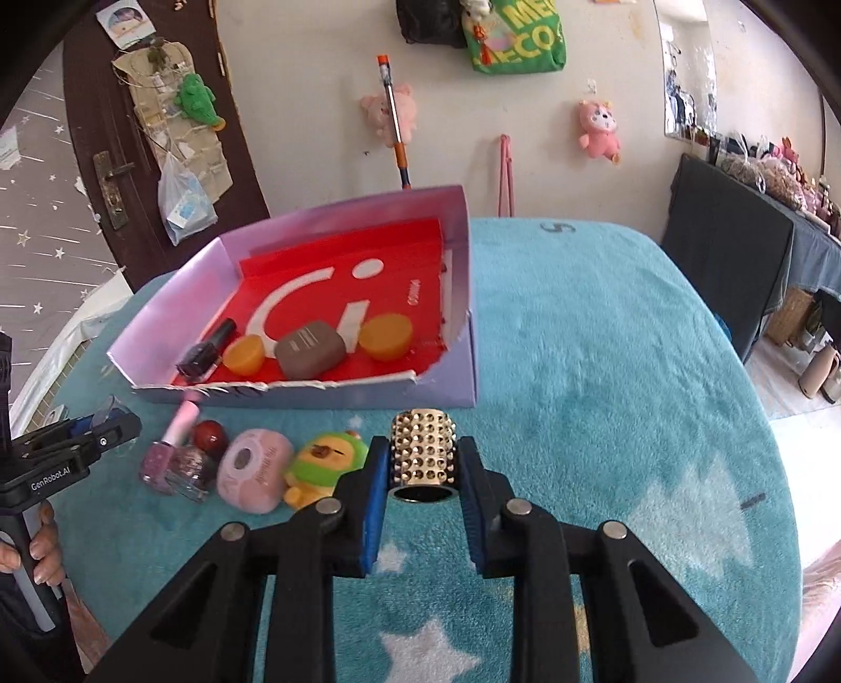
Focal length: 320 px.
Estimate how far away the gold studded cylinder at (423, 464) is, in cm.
11.7
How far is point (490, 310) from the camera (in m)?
0.242
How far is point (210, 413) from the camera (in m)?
0.211
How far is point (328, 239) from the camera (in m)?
0.326
